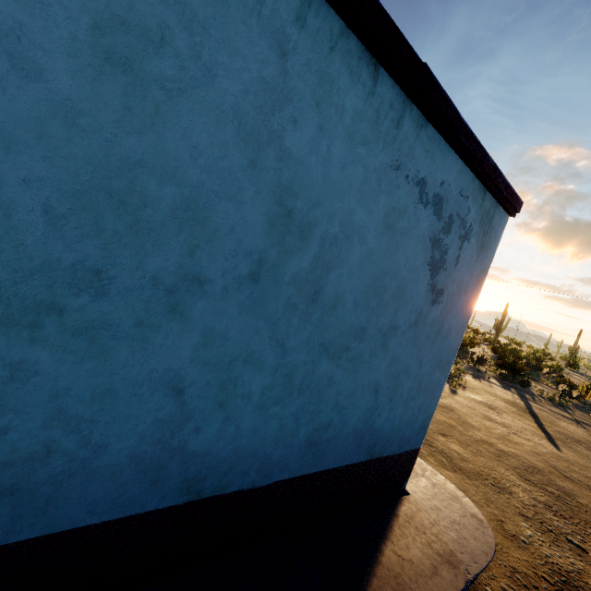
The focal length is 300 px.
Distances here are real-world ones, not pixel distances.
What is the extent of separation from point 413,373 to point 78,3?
4590 millimetres

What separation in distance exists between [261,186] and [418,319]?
2.77m

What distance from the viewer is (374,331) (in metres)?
3.40

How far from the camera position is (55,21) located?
1.38 m

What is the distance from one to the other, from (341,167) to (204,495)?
3.09 meters

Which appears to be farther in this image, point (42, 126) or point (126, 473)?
point (126, 473)

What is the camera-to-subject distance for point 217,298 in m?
2.19

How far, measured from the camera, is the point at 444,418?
9305mm

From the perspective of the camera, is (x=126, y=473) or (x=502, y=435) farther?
(x=502, y=435)

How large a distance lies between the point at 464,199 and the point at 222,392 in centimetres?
367

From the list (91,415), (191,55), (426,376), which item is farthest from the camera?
(426,376)

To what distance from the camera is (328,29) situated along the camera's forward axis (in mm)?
2152

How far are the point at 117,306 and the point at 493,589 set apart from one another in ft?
17.5

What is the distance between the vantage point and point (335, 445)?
11.6ft

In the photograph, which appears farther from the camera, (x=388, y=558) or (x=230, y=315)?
(x=388, y=558)

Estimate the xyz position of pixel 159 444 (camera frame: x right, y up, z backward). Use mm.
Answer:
(-1025, -1122, -2223)

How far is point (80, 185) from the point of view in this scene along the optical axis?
1581 millimetres

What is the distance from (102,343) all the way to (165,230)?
0.80m

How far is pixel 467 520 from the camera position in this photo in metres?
4.75

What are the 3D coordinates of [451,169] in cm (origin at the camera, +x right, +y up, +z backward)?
(182, 147, -345)

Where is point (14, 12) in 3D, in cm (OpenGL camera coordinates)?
(-124, 125, -130)

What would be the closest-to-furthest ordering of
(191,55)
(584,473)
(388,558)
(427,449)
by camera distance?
1. (191,55)
2. (388,558)
3. (427,449)
4. (584,473)

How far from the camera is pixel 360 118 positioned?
252 cm
